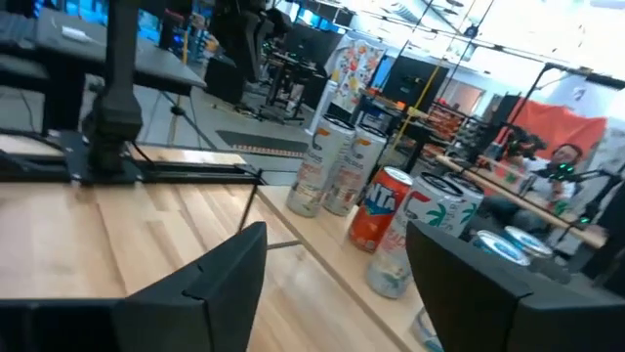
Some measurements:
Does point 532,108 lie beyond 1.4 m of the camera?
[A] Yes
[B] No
A

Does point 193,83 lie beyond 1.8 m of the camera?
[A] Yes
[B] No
B

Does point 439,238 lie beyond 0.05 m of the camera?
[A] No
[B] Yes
B

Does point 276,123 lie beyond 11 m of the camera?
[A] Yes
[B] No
B

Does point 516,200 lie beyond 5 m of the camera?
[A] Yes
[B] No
B

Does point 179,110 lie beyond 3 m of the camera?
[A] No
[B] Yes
A

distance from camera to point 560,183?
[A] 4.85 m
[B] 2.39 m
B

